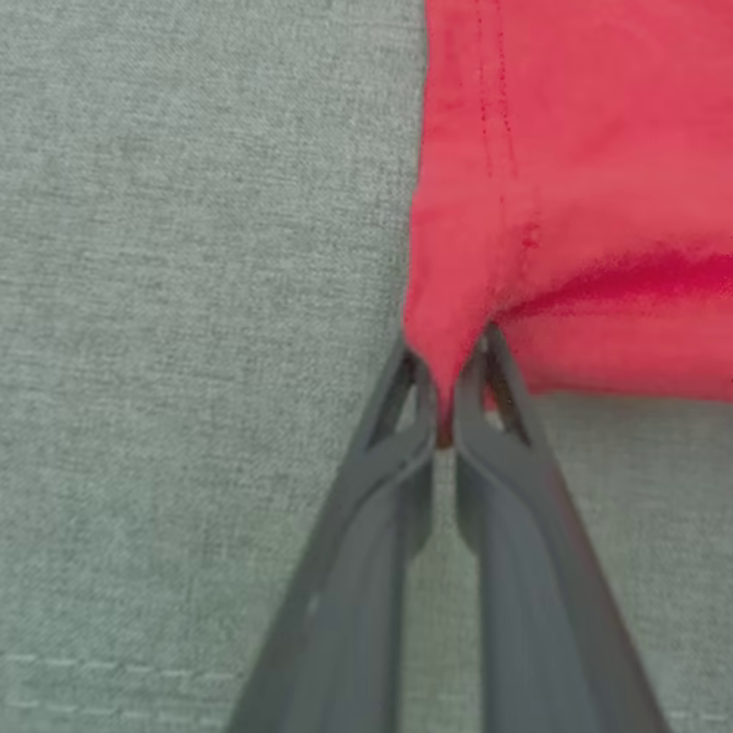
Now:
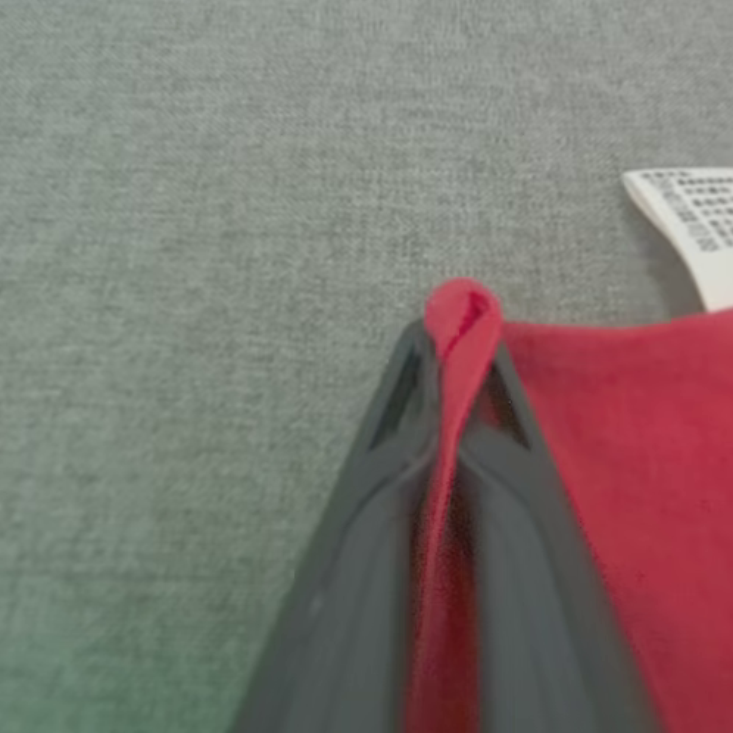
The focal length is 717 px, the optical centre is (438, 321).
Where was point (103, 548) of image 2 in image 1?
out of view
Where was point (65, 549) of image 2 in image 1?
out of view
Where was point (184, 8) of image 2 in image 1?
out of view
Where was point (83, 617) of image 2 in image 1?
out of view
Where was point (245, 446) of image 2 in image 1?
out of view
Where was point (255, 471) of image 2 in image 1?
out of view
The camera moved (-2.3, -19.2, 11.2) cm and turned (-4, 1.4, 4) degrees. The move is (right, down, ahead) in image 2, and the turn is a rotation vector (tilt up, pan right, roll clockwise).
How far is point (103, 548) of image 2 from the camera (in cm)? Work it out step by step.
Same point in image 1: out of view, so can't triangulate
Depth ~ 8.9 cm
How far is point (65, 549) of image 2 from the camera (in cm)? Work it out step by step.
Same point in image 1: out of view, so can't triangulate
Depth ~ 8.9 cm
